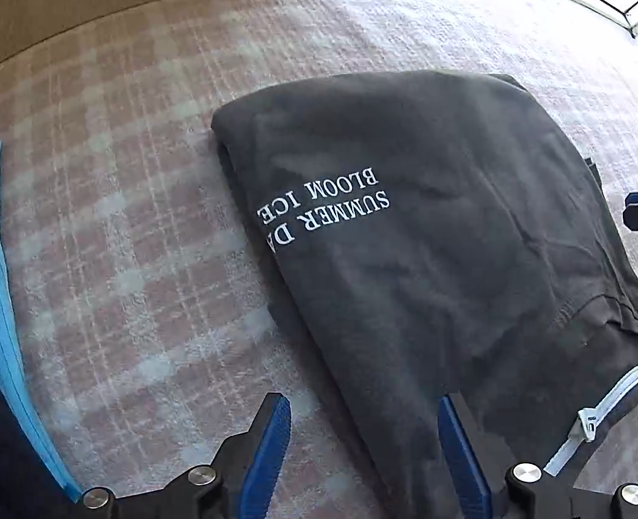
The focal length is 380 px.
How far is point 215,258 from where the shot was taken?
17.8 cm

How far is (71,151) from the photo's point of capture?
178mm

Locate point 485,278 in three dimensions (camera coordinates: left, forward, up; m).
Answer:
(-0.077, 0.164, -0.008)

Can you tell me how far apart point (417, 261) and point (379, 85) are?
95mm

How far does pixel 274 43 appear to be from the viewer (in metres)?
0.234

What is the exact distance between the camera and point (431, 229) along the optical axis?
0.170 m

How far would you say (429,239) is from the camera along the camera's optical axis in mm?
169

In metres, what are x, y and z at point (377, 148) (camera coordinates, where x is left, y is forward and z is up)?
(-0.027, 0.177, 0.054)

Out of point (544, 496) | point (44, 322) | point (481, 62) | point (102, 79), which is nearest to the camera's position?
point (544, 496)

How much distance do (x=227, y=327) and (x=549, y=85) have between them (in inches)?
14.77

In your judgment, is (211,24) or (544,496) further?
(211,24)

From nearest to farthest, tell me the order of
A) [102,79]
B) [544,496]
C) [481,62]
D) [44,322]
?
[544,496], [44,322], [102,79], [481,62]

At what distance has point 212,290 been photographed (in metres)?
0.173

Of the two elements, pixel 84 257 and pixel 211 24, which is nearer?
pixel 84 257

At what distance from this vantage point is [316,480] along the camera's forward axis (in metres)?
0.154

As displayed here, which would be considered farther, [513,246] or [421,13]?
[421,13]

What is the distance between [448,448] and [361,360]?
2.63 inches

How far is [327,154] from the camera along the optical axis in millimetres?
174

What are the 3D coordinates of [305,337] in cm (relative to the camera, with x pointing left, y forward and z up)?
(0.6, 17.4, -3.6)

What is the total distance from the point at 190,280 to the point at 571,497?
169mm

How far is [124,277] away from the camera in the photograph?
16.5cm

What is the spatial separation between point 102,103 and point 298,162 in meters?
0.139

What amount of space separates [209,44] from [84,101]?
3.55 inches
